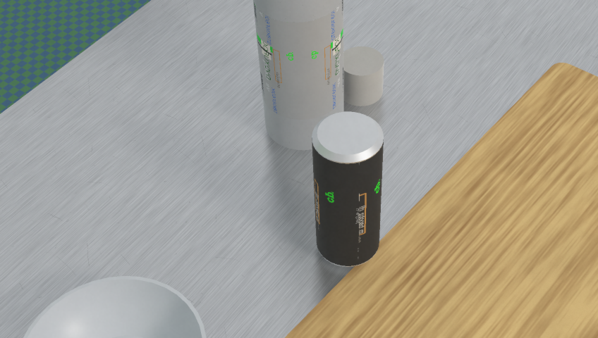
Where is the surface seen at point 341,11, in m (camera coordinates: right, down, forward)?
(0.036, -0.132, 0.736)

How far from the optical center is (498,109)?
2.781 feet

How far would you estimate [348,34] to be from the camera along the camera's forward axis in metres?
0.935

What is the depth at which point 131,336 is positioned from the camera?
27.03 inches

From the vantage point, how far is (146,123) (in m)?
0.855

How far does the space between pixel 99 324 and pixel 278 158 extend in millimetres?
230

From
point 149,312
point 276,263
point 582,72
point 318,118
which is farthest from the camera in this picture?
point 582,72

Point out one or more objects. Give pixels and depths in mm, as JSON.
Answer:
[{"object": "can", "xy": [348, 187], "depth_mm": 650}]

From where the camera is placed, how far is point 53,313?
0.668 metres

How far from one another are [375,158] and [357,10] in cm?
36.4

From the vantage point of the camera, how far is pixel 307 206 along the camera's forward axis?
77.5cm

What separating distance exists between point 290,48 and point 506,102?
245mm

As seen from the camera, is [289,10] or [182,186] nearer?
[289,10]

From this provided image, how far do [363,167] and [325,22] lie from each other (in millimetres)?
148

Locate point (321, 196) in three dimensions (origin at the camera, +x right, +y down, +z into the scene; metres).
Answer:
(0.017, 0.021, 0.673)

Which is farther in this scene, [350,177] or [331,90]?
[331,90]

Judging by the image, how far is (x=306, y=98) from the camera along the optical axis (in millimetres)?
773

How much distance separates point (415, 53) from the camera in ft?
2.981
